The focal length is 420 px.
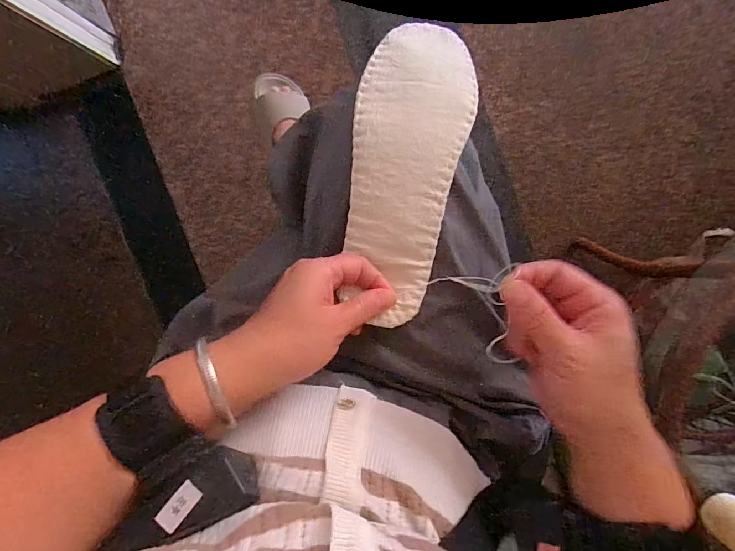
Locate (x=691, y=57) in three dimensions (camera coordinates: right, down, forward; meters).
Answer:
(0.639, -0.430, 0.823)

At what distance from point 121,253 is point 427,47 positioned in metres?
0.941

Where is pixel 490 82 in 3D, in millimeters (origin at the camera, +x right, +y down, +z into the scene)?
(277, -434, 938)

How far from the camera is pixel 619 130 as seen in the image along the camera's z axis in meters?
0.866

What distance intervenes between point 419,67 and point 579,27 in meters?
0.742

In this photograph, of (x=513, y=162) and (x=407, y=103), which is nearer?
(x=407, y=103)

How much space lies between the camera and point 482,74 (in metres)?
0.944

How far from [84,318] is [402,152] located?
0.985m

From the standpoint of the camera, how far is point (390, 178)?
29.5cm

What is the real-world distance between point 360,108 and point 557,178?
0.751 metres

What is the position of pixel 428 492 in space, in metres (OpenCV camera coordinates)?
(0.037, 0.132, 0.253)

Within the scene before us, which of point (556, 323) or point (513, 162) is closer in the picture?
point (556, 323)

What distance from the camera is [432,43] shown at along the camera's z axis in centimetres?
32.4

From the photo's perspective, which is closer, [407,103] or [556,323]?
[556,323]

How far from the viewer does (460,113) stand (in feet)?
1.000

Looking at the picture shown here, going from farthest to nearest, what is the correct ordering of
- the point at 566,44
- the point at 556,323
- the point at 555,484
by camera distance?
1. the point at 566,44
2. the point at 555,484
3. the point at 556,323

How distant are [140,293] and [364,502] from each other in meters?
0.981

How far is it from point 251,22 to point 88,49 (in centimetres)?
33.8

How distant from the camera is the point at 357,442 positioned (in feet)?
0.863

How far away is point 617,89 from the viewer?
33.54 inches

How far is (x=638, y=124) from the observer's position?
855 millimetres

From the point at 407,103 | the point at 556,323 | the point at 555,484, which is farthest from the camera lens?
the point at 407,103

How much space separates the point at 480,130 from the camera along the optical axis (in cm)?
94.5
